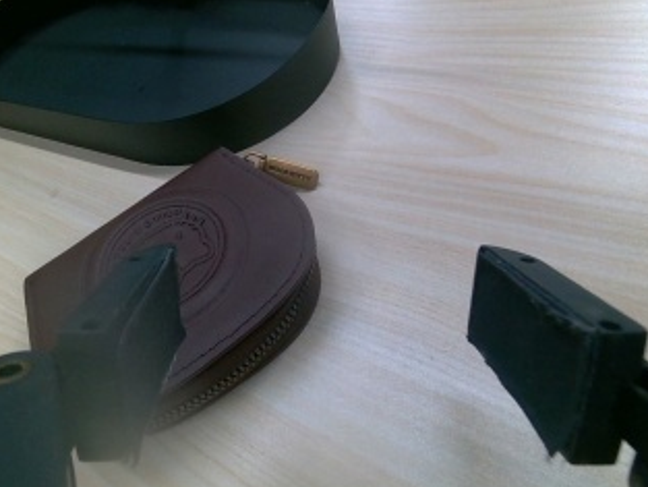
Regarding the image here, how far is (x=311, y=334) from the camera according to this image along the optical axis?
0.532ft

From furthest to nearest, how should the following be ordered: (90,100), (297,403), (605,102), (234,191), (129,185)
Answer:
1. (90,100)
2. (129,185)
3. (605,102)
4. (234,191)
5. (297,403)

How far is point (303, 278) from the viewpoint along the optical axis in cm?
15.0

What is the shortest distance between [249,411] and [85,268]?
8.1 centimetres

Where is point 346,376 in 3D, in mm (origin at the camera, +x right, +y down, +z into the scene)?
(7, 44, 152)

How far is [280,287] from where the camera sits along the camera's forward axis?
0.145 m

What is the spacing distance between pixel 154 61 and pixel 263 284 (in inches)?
8.39

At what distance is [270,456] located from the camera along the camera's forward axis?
141 millimetres

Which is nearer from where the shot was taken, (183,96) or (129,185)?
(129,185)

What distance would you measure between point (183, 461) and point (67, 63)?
30.0cm

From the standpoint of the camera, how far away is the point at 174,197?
6.94 inches

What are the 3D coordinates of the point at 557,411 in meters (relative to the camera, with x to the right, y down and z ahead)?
(0.038, 0.027, 0.076)

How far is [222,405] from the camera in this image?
0.502ft

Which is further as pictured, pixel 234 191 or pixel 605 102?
pixel 605 102

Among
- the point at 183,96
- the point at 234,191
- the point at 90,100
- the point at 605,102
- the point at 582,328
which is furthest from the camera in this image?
the point at 90,100

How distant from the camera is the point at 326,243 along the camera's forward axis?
183 mm

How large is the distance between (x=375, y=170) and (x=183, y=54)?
6.51 inches

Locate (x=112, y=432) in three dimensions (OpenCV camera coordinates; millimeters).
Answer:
(-33, 29, 67)

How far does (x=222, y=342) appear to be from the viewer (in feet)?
0.447

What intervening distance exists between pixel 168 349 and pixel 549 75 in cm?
20.5

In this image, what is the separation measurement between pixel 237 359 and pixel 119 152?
15.1 cm

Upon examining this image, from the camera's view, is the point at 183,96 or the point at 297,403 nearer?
the point at 297,403

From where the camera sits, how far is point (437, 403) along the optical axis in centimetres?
14.2
